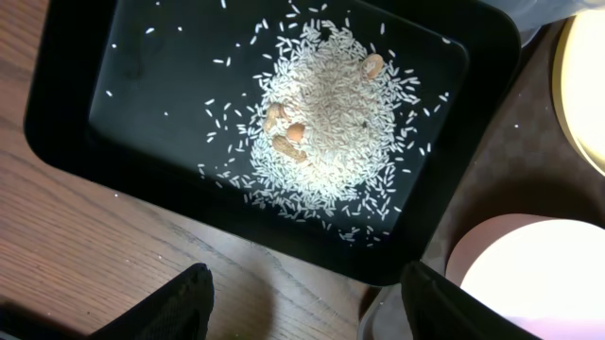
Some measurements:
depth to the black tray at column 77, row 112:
219 millimetres.
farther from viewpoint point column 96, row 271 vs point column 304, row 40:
Point column 96, row 271.
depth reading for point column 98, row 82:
222 millimetres.
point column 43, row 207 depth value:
245 millimetres.
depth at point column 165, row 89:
222 millimetres.
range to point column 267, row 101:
221 millimetres.
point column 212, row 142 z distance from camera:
229 millimetres.
